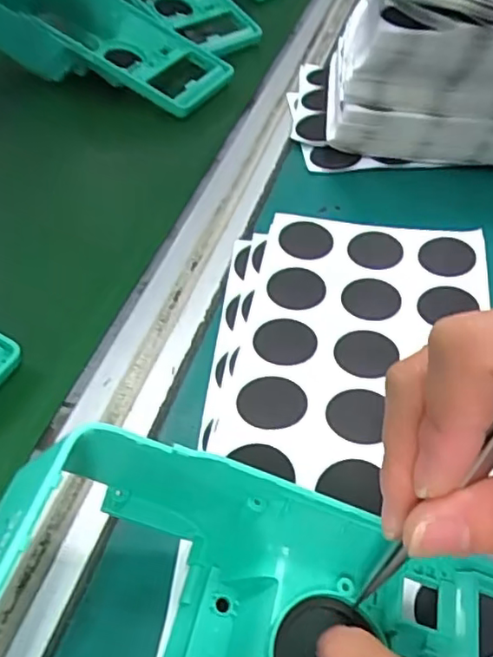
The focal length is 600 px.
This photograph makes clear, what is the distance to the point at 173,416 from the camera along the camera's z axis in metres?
0.253

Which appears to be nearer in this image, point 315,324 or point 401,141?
point 315,324

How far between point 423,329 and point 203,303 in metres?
0.109

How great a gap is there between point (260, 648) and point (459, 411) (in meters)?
0.092

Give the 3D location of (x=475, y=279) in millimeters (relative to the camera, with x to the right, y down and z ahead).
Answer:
(117, -25, 300)

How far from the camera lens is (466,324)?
0.126 meters

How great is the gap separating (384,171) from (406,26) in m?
0.090

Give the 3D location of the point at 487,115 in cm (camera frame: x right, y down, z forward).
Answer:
(14.4, -12.7, 35.8)

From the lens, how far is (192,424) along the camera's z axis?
249 mm

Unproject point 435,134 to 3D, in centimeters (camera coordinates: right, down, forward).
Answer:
(11.7, -12.0, 37.2)

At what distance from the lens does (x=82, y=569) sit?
0.681 feet

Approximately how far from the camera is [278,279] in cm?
30.3

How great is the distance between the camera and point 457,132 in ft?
1.210

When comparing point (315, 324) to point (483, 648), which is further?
point (315, 324)

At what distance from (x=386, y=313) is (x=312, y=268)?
4.8 cm

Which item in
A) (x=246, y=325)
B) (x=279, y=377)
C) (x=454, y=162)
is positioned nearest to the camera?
(x=279, y=377)

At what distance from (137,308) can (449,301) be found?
6.20 inches

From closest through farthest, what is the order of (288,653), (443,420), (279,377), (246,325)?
(443,420) → (288,653) → (279,377) → (246,325)

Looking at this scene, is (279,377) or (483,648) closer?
(483,648)

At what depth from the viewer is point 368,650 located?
139 mm

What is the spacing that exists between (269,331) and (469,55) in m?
0.192

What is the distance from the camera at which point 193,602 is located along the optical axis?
188 millimetres

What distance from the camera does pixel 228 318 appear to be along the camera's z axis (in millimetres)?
294
